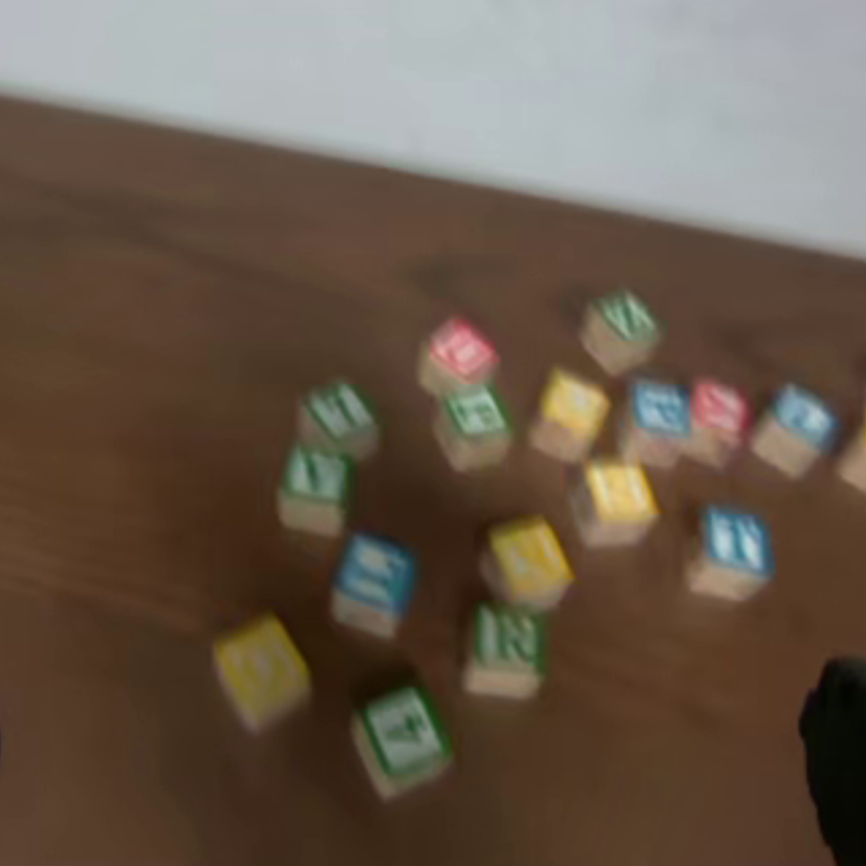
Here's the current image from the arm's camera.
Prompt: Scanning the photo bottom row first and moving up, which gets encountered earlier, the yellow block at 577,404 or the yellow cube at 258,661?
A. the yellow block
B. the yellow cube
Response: B. the yellow cube

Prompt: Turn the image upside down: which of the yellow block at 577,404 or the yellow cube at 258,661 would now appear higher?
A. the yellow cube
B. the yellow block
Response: A. the yellow cube

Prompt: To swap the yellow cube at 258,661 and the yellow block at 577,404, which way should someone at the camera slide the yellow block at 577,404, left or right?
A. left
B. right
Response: A. left

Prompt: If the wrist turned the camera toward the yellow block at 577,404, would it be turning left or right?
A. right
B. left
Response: A. right

